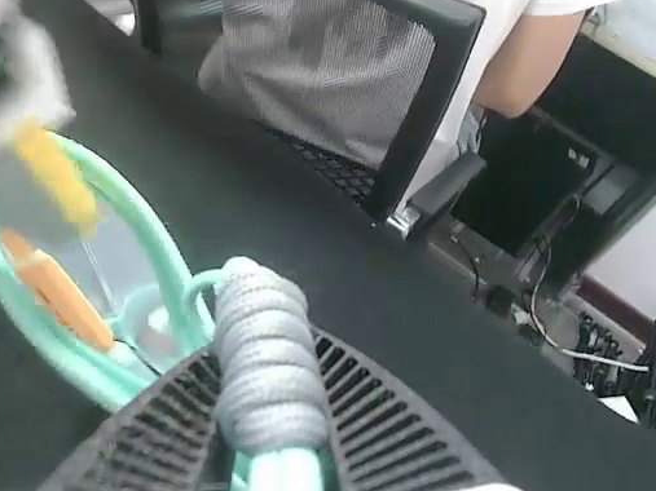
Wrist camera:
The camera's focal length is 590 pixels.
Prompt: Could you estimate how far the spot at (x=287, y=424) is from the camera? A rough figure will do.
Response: Roughly 0.09 m from the viewpoint.

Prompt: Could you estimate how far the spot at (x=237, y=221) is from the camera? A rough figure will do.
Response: Roughly 0.46 m from the viewpoint.

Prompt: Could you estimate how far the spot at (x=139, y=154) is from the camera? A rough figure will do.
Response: Roughly 0.47 m from the viewpoint.

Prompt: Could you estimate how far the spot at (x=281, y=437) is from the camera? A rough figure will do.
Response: Roughly 0.09 m from the viewpoint.

